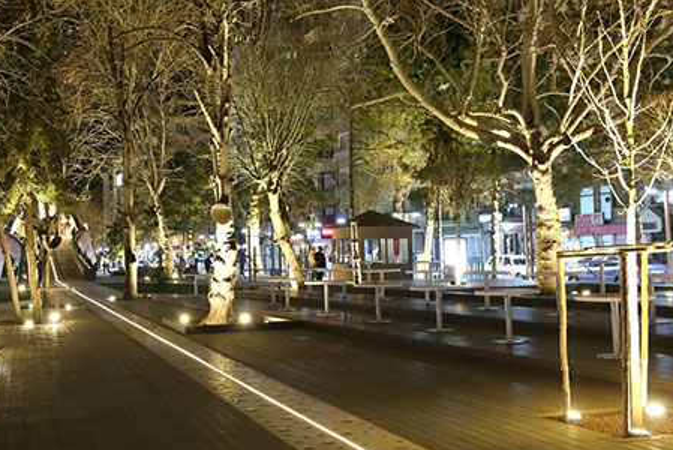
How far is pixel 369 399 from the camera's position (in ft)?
35.3

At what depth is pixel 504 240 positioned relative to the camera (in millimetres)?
64640

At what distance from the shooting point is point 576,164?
139 feet

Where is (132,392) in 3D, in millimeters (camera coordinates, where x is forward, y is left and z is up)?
(11834, 2498, -2046)

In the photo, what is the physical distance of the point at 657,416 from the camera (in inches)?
360

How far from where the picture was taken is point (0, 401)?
11.3 metres

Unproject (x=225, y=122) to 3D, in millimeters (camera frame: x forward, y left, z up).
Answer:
(21044, 2434, 2252)

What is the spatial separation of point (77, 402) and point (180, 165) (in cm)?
5039

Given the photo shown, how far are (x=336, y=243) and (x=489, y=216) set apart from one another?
9.33m

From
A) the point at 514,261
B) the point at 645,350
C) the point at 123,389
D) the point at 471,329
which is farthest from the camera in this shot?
the point at 514,261

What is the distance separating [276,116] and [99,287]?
23.7m

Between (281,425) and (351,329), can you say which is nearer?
(281,425)

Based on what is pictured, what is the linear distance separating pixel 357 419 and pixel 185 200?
5109 centimetres

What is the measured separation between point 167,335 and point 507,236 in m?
46.0

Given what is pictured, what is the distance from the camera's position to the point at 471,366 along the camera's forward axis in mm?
13681

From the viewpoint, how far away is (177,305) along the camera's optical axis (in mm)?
31624

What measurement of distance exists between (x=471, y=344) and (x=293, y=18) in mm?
18373

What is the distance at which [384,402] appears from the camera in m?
10.5

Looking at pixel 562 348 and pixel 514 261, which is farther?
pixel 514 261

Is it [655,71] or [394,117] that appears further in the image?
[394,117]

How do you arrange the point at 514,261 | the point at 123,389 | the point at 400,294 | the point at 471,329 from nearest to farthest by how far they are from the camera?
the point at 123,389, the point at 471,329, the point at 400,294, the point at 514,261

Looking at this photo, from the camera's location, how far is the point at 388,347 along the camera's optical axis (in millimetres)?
16771

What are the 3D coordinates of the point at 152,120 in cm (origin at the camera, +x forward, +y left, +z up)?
(4782, 923, 521)
